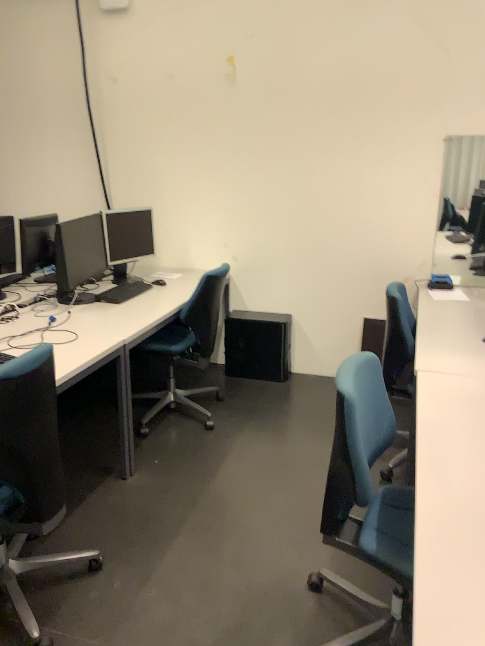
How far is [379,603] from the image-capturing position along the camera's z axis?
1.80m

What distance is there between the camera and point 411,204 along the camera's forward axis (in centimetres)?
349

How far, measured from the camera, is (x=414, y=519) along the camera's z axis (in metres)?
1.25

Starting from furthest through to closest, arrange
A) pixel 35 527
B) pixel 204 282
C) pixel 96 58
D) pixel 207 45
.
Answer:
pixel 96 58, pixel 207 45, pixel 204 282, pixel 35 527

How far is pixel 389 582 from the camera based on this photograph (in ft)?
6.37

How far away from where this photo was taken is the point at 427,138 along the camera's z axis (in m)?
3.35

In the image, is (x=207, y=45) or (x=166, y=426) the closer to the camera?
(x=166, y=426)

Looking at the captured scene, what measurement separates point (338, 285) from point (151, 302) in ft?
4.63

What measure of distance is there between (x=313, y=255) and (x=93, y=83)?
6.61 feet

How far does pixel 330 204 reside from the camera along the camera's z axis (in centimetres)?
363

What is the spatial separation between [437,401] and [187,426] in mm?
1740

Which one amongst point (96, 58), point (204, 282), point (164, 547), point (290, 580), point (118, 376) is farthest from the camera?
point (96, 58)

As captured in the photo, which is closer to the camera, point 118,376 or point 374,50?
point 118,376

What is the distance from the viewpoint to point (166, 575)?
2.03 metres

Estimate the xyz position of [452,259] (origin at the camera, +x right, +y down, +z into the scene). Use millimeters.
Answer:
(1367, -364, 3486)

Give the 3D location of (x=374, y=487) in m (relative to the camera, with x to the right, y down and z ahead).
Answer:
(0.40, 0.51, 1.61)

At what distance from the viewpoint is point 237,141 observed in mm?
3705

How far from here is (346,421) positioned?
5.26ft

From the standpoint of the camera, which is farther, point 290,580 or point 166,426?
point 166,426

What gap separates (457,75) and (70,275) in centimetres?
266

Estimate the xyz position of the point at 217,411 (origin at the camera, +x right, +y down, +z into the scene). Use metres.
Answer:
(-0.15, 0.60, 3.39)

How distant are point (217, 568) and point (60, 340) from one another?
1173 mm

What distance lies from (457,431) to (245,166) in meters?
2.64
